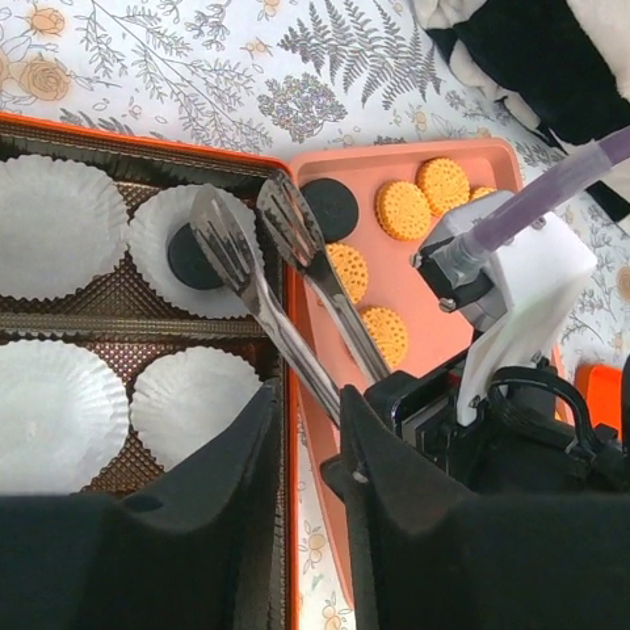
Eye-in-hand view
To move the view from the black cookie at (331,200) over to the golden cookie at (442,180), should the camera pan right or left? right
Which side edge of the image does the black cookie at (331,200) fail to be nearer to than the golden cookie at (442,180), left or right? right
